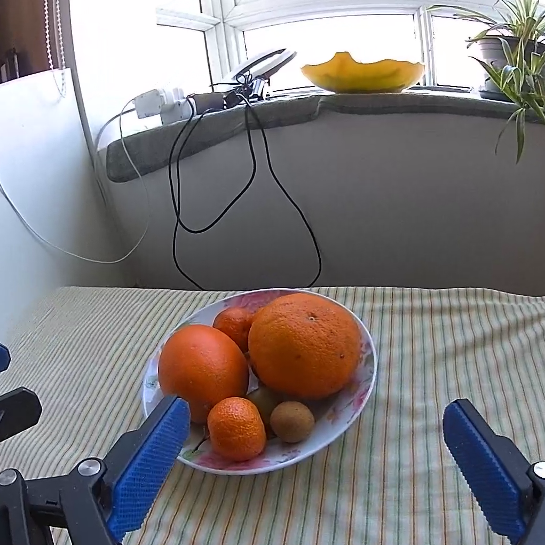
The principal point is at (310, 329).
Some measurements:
<question>in camera coordinates (x right, y down, z forward), what is the position of the kiwi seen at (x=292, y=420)? use millimeters.</question>
<answer>(-12, 65, 182)</answer>
